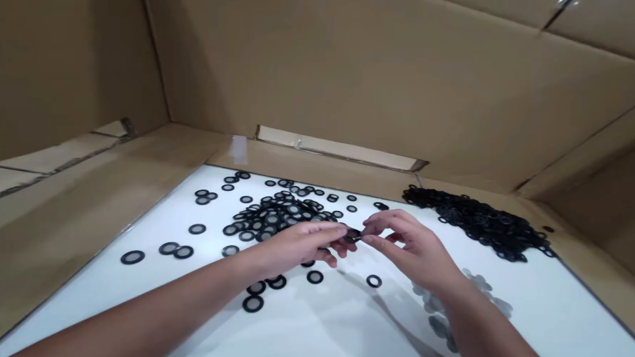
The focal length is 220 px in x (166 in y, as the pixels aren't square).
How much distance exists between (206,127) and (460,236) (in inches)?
28.76

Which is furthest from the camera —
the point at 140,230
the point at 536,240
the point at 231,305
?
the point at 536,240

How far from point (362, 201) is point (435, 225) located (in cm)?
18.0

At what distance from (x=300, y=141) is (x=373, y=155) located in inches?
9.32

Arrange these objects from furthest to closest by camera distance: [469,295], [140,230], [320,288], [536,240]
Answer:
1. [536,240]
2. [140,230]
3. [320,288]
4. [469,295]

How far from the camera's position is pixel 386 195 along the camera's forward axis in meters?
0.55

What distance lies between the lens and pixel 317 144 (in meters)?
0.72

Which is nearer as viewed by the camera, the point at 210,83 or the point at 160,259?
the point at 160,259

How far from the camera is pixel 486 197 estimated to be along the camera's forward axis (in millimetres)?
648

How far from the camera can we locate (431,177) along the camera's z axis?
668mm

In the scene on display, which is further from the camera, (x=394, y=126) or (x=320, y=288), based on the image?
(x=394, y=126)

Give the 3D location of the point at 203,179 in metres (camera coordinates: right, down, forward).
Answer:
(-0.230, 0.004, 0.468)

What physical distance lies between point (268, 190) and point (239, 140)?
0.771ft

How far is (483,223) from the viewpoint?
488 mm

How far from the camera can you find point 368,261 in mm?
361

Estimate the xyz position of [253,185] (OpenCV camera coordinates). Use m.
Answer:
(-0.136, 0.022, 0.482)

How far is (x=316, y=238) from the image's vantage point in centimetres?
25.4

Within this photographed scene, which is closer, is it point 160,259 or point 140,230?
point 160,259

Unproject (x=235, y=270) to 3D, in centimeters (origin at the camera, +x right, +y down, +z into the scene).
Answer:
(-8.4, 12.7, 22.9)

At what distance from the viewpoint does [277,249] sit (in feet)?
0.80

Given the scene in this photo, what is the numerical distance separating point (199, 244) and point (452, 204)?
0.55m

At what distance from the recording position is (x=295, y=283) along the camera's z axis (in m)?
0.31

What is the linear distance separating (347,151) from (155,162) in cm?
48.9
